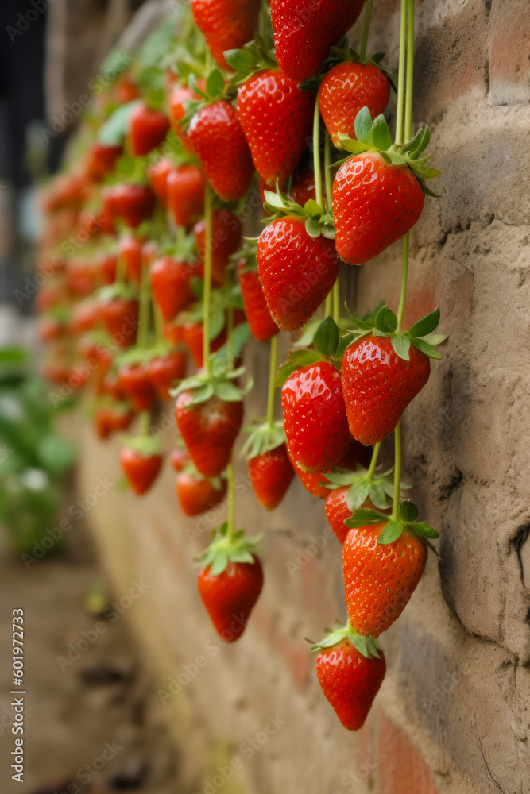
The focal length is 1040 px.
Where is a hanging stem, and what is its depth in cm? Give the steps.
Position in the image: (207, 279)
Opposite edges: (206, 372), (207, 182)
Size in the image = √((207 − 206)² + (372 − 182)²) = 190 px
Physical size ≈ 8.4 cm
Distance from the camera = focal length × physical size ÷ size in the image = 1040 × 8.4 ÷ 190 = 46.0 cm
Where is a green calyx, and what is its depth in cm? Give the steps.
Position in the image: (389, 149)
Opposite edges: (355, 127), (440, 173)
Size in the image = √((440 − 355)² + (173 − 127)²) = 97 px
Physical size ≈ 3.1 cm
Distance from the camera = focal length × physical size ÷ size in the image = 1040 × 3.1 ÷ 97 = 33.2 cm
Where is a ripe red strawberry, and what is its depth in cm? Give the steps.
Position in the image: (275, 122)
Opposite edges: (270, 69), (280, 183)
Size in the image = √((280 − 270)² + (183 − 69)²) = 114 px
Physical size ≈ 4.2 cm
Distance from the camera = focal length × physical size ÷ size in the image = 1040 × 4.2 ÷ 114 = 38.3 cm
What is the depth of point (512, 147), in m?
0.343
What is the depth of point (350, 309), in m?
0.457
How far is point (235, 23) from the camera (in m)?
0.414
